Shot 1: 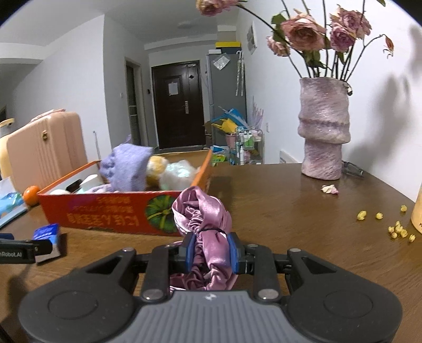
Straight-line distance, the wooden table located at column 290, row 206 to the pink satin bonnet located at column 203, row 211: 22.2 cm.
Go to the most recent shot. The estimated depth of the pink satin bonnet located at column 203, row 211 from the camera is 15.1 cm.
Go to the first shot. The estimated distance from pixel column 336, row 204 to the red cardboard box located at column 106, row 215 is 38.8 cm.
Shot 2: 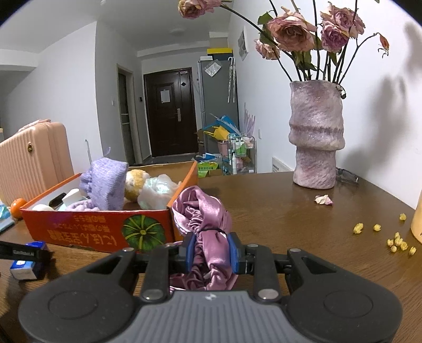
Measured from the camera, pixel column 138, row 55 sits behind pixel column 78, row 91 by 146.1 cm.
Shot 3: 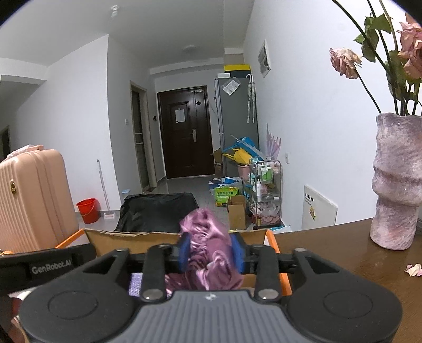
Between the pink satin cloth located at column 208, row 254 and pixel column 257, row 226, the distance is 183.4 cm.
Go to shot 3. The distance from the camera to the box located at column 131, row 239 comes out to 29.4 cm.
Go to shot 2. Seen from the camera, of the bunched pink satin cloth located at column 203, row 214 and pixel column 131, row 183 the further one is pixel column 131, row 183.
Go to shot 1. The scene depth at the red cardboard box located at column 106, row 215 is 26.3 cm.
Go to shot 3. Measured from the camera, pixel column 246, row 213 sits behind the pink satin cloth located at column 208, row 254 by 193.3 cm.
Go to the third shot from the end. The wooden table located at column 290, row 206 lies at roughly 32.1 cm from the camera.
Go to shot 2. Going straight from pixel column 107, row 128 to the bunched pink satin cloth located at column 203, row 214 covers 303.5 cm.
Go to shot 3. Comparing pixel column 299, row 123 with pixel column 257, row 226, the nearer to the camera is pixel column 299, row 123.
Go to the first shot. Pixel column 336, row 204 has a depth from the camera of 30.5 cm.
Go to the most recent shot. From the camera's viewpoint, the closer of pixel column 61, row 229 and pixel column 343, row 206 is pixel column 61, row 229.
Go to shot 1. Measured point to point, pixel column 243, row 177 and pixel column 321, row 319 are 43.0 cm apart.
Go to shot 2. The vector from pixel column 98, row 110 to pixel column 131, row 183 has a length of 271.5 cm.
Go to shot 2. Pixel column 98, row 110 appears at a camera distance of 228.6 cm.
